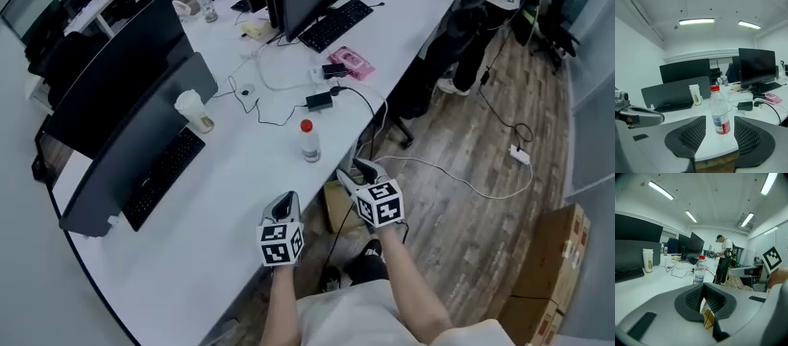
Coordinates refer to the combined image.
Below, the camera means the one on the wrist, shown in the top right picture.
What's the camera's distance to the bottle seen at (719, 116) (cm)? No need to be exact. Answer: I'd say 22 centimeters.
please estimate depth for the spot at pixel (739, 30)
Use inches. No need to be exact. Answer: It's about 103 inches away.
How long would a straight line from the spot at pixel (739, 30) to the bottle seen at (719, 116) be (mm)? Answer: My estimate is 4240 millimeters.
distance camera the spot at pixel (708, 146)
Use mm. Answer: It's roughly 240 millimeters from the lens.
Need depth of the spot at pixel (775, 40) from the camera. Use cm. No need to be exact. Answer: I'd say 161 centimeters.
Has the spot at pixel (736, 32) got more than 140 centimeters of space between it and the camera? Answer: Yes
